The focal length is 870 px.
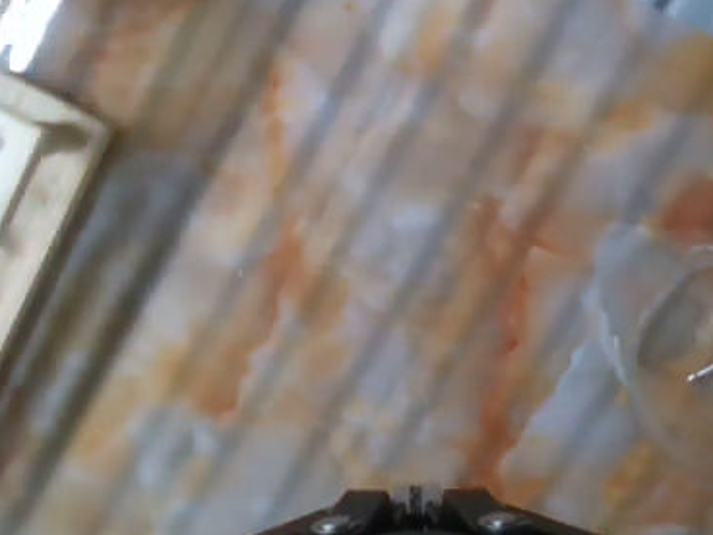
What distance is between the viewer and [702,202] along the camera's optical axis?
0.431 meters

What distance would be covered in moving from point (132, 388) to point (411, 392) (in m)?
0.150

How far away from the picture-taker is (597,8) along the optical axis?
16.65 inches

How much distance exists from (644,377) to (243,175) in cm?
23.4

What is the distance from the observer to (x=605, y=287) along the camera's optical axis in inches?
17.51

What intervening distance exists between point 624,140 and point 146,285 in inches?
10.23

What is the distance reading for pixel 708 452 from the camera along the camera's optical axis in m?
0.452

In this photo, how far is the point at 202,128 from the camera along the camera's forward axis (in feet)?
1.500

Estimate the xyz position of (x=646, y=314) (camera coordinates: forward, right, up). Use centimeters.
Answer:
(44.4, 15.0, -2.5)

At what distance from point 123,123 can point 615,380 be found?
28.8 cm

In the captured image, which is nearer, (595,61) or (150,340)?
(595,61)

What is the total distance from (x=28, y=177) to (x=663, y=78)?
0.299 meters

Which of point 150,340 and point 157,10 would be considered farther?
point 150,340

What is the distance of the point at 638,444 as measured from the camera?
456 millimetres

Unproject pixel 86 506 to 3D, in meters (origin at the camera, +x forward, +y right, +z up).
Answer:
(0.500, -0.148, -0.131)

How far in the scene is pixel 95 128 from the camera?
0.452 meters

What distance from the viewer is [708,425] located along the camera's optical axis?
45.0 centimetres

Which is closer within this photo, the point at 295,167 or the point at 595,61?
the point at 595,61

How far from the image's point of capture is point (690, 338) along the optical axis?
17.46 inches

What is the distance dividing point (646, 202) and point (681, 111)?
48mm

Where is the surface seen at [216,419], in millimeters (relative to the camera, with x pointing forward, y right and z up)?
(482, -75, -82)
